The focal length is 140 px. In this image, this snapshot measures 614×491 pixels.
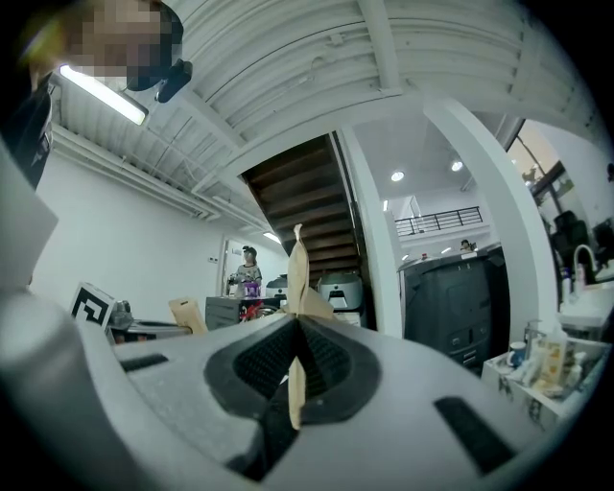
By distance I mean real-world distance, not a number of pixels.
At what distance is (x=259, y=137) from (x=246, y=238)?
2518mm

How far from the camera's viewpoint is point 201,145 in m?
1.403

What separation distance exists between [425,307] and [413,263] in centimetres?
29.2

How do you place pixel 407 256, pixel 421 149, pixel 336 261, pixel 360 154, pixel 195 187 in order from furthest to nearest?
pixel 407 256
pixel 421 149
pixel 336 261
pixel 195 187
pixel 360 154

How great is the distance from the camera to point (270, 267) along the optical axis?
393.5 cm

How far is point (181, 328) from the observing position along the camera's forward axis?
0.586 ft

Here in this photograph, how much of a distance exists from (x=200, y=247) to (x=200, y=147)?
5.802ft

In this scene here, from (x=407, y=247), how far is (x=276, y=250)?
5501mm

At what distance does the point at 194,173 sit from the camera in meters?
1.784

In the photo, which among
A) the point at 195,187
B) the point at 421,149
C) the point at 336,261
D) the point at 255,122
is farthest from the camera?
the point at 421,149

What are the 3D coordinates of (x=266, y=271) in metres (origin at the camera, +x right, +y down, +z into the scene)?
(-0.892, 0.726, 3.767)

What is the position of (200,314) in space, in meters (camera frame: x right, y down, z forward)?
(-0.172, 0.120, 0.207)

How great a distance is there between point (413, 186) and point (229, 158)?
22.934 feet

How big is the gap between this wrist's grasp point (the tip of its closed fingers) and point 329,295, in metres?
1.610

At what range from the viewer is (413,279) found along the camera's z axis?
0.743m

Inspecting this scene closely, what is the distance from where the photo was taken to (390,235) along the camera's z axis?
69.73 inches

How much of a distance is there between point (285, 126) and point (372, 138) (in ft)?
11.962

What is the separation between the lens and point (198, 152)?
148.9cm

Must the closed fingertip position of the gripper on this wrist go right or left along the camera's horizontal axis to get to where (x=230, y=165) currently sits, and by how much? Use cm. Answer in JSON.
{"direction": "left", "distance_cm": 82.8}

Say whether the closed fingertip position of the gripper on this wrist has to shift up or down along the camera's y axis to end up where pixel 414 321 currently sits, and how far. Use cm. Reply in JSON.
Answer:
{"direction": "down", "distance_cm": 43.2}

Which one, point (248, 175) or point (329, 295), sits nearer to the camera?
point (329, 295)

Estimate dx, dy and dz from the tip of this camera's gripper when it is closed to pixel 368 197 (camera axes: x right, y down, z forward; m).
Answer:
(0.470, -0.372, 0.781)

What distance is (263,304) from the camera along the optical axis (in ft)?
4.055

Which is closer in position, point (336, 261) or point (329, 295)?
point (329, 295)

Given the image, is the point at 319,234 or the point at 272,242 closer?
the point at 319,234

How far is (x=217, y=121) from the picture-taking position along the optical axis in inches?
43.10

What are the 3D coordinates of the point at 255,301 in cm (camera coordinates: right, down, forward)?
(-36.7, 47.6, 113.7)
